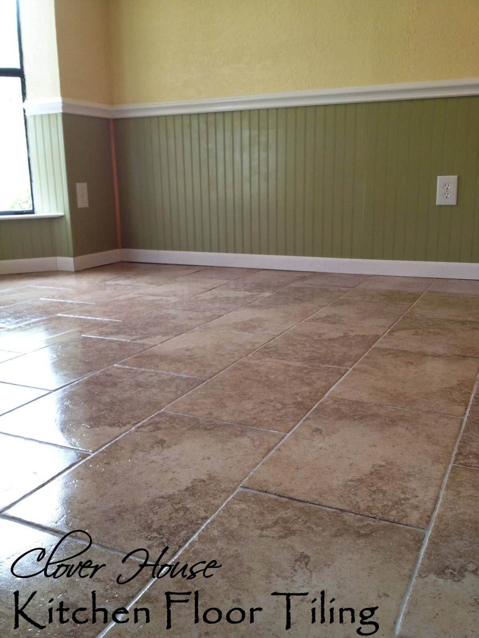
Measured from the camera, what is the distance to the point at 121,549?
1.10 metres

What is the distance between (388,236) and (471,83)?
102 centimetres

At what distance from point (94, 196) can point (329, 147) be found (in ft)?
5.99

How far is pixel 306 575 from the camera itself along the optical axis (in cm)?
102

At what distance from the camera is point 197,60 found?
170 inches

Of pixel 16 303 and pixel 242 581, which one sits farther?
pixel 16 303

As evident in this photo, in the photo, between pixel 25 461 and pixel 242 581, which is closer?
pixel 242 581

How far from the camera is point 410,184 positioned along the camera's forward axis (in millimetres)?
3871

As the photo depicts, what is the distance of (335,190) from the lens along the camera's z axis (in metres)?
4.07

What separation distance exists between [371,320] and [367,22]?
2.12m

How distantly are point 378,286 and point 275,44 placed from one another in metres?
1.81

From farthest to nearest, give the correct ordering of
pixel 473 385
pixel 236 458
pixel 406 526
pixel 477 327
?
pixel 477 327
pixel 473 385
pixel 236 458
pixel 406 526

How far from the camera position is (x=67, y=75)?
4.27 m

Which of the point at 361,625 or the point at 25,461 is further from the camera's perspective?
the point at 25,461

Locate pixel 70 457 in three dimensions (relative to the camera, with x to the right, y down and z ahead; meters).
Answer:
(-0.41, 0.34, 1.47)

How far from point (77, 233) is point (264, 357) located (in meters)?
2.70

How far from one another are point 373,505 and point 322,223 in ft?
10.2

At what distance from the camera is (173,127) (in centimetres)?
450

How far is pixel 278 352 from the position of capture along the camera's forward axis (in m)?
2.30

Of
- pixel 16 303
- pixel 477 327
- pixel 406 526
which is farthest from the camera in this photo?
pixel 16 303

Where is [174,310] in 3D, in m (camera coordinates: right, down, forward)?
(-0.33, -0.04, 3.06)

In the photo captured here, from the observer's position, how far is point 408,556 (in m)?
1.07

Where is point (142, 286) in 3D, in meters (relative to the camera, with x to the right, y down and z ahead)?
(-0.61, -0.21, 3.78)
